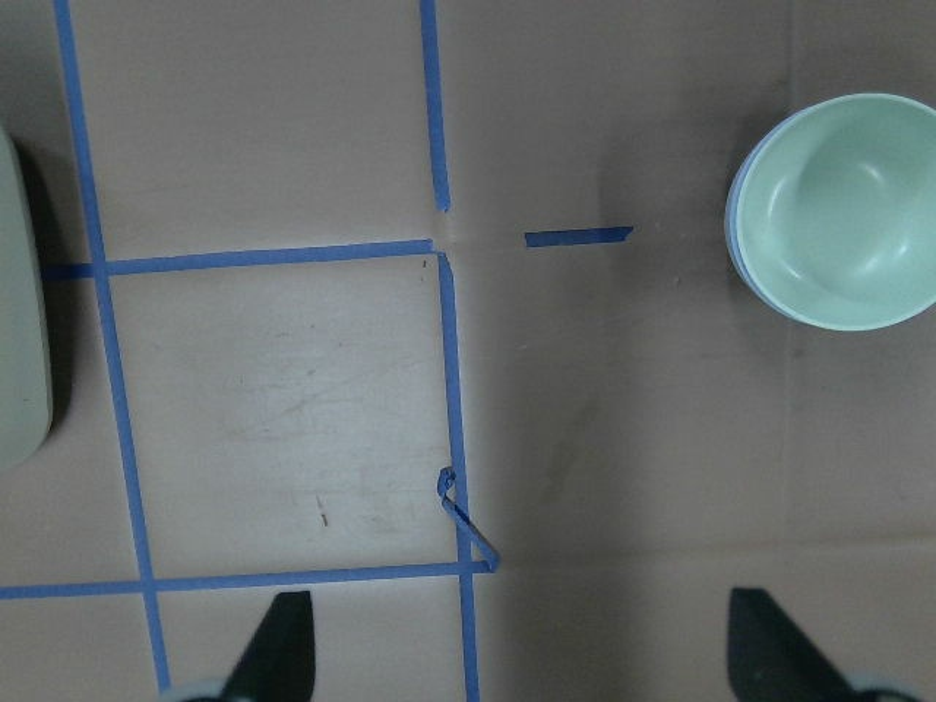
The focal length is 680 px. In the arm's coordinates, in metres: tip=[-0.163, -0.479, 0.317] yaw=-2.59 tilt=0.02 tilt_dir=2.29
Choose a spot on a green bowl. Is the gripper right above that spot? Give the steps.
Green bowl: pixel (829, 218)
Going straight down, the gripper lands at: (491, 376)
Error right in the image ≈ 0.226 m
Error up in the image ≈ 0.103 m
Image right, in the arm's axes = (cos(yaw), sin(yaw)) = (cos(-2.59), sin(-2.59)) = (-0.852, -0.524)
Image up, in the arm's axes = (-sin(yaw), cos(yaw)) = (0.524, -0.852)
Move = error right · image right + error up · image up = 0.226 · (-0.852, -0.524) + 0.103 · (0.524, -0.852) = (-0.139, -0.206) m
New position = tip + move = (-0.163, -0.479) + (-0.139, -0.206) = (-0.302, -0.685) m
Distance to move = √((-0.139)² + (-0.206)²) = 0.249 m
Lined up (within 0.02 m)? 0.249 ≥ 0.02, so no
